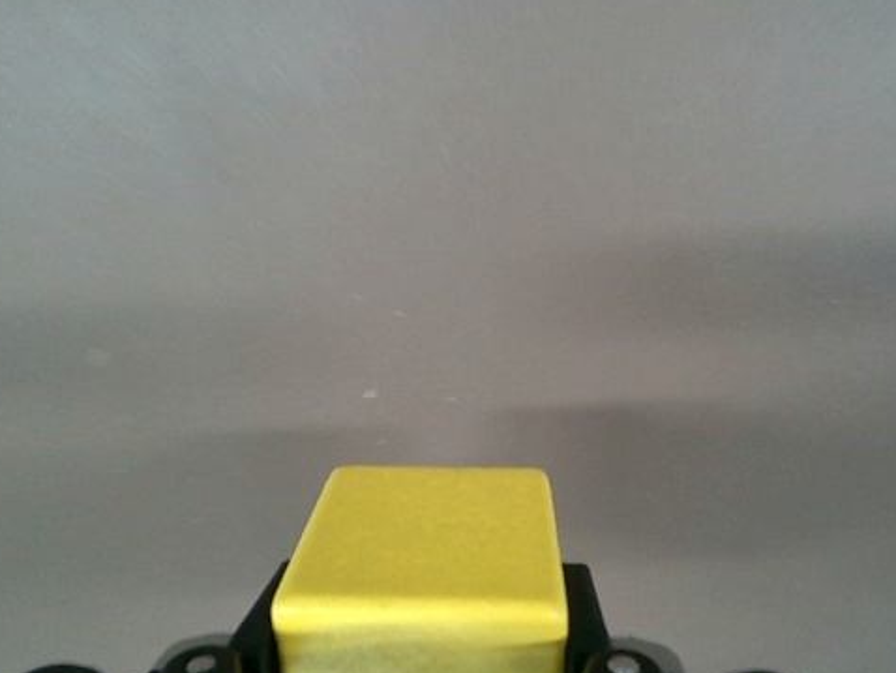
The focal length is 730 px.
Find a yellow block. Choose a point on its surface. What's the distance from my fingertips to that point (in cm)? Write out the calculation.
Where the fingertips would meet: pixel (438, 604), depth: about 16.4 cm
Yellow block: pixel (420, 617), depth: about 12.5 cm
Ahead = object depth - fingertip depth = 12.5 - 16.4 = -3.9 cm
Right of the fingertips: about 0.0 cm
Down from the fingertips: about -1.2 cm
Distance = sqrt(ahead^2 + right^2 + down^2) = sqrt((-3.9)^2 + 0.0^2 + (-1.2)^2) = 4.1 cm
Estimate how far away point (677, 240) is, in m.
0.242
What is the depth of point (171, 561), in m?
0.279
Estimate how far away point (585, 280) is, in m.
0.246
